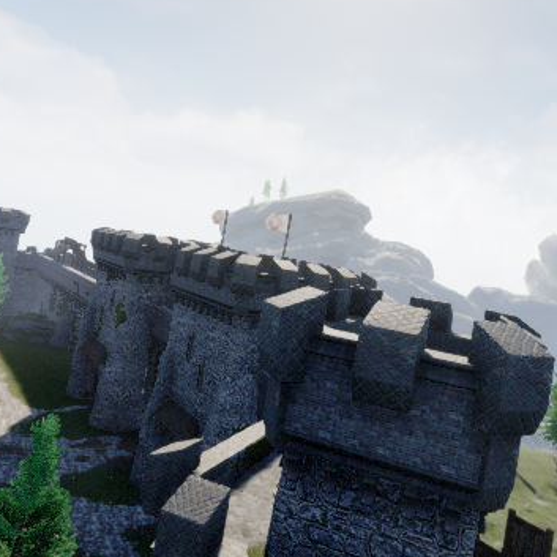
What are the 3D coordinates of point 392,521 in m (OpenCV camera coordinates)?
(2.77, 5.83, 12.15)

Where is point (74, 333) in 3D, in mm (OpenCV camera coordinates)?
(-26626, 7327, 70985)

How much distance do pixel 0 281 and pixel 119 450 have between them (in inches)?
1948

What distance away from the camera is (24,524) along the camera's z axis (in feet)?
59.4

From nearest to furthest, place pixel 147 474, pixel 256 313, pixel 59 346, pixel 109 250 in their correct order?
pixel 147 474 → pixel 256 313 → pixel 109 250 → pixel 59 346

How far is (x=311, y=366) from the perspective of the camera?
12566 millimetres

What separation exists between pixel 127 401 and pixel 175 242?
64.1 feet

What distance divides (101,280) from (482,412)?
4849 cm

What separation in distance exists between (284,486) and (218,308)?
64.9ft

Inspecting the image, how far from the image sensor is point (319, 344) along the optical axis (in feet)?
41.0

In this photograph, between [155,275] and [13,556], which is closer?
[13,556]

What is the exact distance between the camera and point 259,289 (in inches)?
1212

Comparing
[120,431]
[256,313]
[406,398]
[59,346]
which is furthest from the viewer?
[59,346]

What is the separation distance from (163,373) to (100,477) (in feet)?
28.3

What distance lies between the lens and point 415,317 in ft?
38.2

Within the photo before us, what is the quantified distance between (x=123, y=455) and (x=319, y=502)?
33570mm

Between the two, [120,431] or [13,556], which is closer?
[13,556]

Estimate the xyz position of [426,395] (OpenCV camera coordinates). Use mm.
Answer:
(3420, 2675, 11343)

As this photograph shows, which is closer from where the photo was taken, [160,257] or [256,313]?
[256,313]

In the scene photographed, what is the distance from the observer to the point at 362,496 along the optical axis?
12314 millimetres

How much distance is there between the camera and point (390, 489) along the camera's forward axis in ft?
39.9

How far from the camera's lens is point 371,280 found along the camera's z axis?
35.6 m

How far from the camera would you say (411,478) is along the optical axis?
11.6 metres
